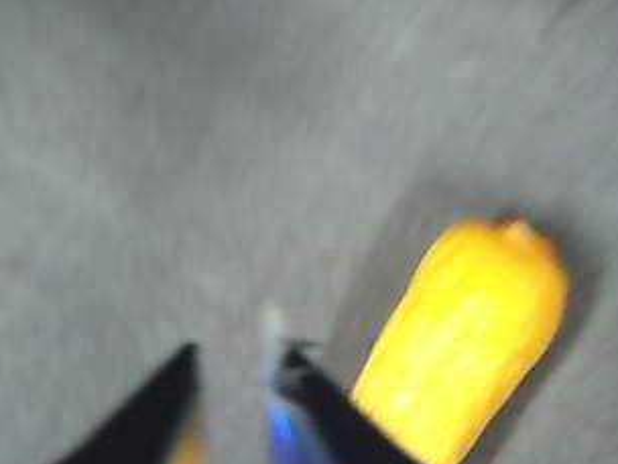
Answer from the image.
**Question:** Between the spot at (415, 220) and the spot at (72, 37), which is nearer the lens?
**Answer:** spot at (415, 220)

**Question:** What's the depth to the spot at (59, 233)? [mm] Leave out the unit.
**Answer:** 332

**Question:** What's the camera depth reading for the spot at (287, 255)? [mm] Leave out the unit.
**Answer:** 310

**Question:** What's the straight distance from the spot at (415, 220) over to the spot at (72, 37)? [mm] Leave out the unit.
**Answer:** 153

